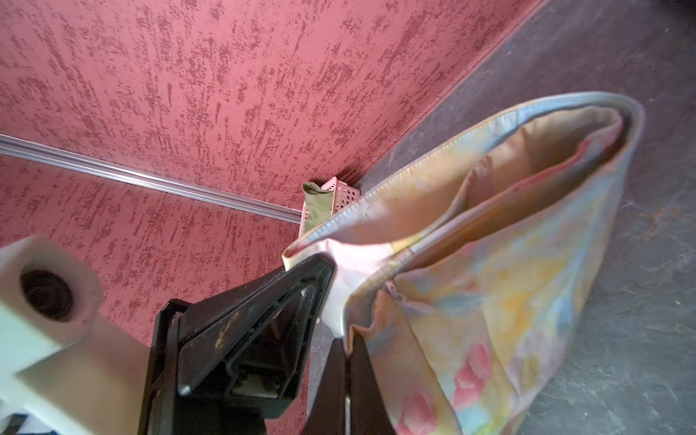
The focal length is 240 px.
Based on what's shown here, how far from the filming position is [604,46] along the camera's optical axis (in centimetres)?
26.4

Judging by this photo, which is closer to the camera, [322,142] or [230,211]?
[322,142]

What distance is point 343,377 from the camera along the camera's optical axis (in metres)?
0.072

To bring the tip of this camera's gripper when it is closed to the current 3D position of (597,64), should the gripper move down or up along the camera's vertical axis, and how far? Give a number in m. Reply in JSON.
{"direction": "up", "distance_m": 0.201}

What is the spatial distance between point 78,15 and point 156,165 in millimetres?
394

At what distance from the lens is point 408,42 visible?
1.327 ft

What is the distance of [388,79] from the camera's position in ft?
1.515

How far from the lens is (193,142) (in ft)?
2.018

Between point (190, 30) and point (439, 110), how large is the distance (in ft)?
1.455

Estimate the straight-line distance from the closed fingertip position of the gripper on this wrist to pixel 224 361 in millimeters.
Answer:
57

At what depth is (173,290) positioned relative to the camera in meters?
0.686

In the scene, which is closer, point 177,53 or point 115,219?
point 177,53

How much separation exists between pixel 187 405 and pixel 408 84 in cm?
51.4

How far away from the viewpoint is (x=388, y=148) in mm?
603

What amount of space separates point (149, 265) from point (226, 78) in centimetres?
54.0

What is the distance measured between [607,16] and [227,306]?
1.479 ft

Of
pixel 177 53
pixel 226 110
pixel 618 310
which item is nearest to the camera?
pixel 618 310

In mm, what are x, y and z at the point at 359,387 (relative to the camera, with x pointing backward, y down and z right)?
(-68, 46, 4)

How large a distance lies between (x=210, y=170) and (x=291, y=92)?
1.277 ft

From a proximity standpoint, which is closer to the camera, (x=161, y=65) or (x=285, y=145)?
(x=161, y=65)

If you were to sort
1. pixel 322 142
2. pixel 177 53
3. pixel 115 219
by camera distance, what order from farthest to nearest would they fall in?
1. pixel 115 219
2. pixel 322 142
3. pixel 177 53

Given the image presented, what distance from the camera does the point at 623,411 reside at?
0.659 ft

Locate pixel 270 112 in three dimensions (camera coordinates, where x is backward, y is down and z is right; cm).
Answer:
(-52.9, -20.0, -15.7)

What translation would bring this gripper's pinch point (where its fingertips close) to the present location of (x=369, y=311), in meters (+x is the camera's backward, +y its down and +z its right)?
(-0.009, -0.011, 0.012)

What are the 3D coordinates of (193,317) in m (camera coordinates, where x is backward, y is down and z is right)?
(-0.130, 0.053, -0.080)

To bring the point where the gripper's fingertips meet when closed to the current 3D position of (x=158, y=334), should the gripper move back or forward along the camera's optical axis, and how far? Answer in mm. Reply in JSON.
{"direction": "forward", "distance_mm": 46}

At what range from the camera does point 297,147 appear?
626 millimetres
